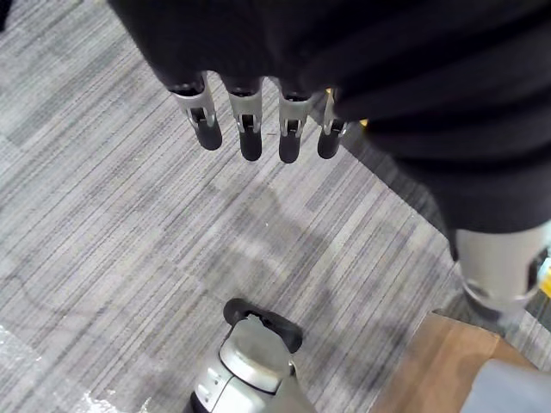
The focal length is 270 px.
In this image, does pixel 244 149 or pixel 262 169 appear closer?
pixel 244 149

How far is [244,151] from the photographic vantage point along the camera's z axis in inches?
7.50

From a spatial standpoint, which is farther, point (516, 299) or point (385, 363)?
point (385, 363)

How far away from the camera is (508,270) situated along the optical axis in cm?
10.1

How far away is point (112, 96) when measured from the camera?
572 mm

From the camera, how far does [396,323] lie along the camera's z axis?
63.1 cm

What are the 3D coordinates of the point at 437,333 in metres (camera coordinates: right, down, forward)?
(0.352, 0.253, 0.606)

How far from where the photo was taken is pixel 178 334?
55.2cm

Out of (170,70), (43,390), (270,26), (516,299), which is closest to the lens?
(270,26)

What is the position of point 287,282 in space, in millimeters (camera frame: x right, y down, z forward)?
(14, 137, 598)

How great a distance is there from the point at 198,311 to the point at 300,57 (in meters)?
0.576

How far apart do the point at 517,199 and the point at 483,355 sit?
585 mm

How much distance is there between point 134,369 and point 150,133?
48.5 cm

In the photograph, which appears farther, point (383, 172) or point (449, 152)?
point (383, 172)

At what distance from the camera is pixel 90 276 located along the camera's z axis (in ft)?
1.746

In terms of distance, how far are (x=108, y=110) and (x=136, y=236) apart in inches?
10.77

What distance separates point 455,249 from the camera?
10.2cm

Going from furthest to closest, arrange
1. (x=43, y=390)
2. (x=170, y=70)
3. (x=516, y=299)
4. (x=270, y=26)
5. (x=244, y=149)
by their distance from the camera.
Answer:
1. (x=43, y=390)
2. (x=244, y=149)
3. (x=516, y=299)
4. (x=170, y=70)
5. (x=270, y=26)

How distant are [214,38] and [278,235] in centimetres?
54.2

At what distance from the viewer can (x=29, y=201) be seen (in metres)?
0.526

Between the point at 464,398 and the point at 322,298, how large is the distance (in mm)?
302

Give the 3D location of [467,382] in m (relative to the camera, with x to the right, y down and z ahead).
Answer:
(0.339, 0.295, 0.489)

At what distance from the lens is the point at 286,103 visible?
0.137 meters
